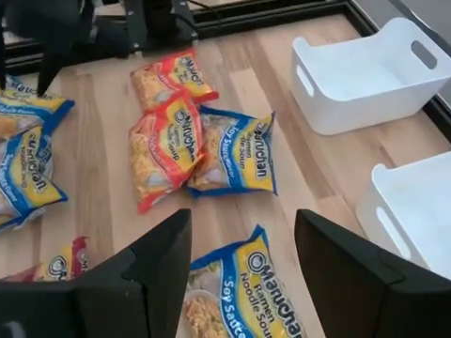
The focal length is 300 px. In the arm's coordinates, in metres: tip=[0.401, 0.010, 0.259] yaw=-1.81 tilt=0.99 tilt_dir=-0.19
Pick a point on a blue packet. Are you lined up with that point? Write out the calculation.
Blue packet: pixel (235, 300)
Going straight down, the gripper lands at: (244, 325)
Gap right in the image ≈ -0.008 m
Gap up in the image ≈ 0.022 m
Image right, in the arm's axes = (cos(yaw), sin(yaw)) = (cos(-1.81), sin(-1.81)) = (-0.237, -0.972)
Image up, in the arm's axes = (-sin(yaw), cos(yaw)) = (0.972, -0.237)
Move = gap right × image right + gap up × image up = -0.008 × (-0.237, -0.972) + 0.022 × (0.972, -0.237) = (0.023, 0.003) m
Target = tip + move = (0.401, 0.010) + (0.023, 0.003) = (0.424, 0.013) m
Distance to move = √(0.023² + 0.003²) = 0.023 m
Lined up (within 0.02 m)? 0.023 ≥ 0.02, so no
